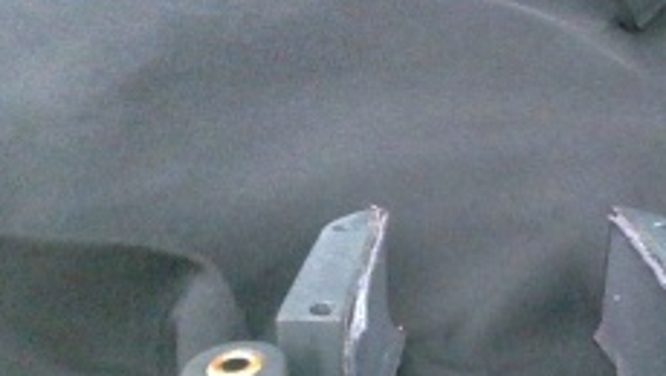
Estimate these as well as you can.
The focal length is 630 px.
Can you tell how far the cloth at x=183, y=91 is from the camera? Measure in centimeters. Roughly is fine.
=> 17 cm from the camera.
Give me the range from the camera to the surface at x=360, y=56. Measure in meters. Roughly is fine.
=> It's about 0.18 m away.
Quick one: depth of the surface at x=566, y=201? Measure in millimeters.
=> About 153 mm.
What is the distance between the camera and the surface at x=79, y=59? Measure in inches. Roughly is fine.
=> 7 in, roughly.
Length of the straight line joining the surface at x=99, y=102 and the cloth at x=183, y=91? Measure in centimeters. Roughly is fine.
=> Around 2 cm, point to point.
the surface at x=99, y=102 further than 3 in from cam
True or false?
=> true
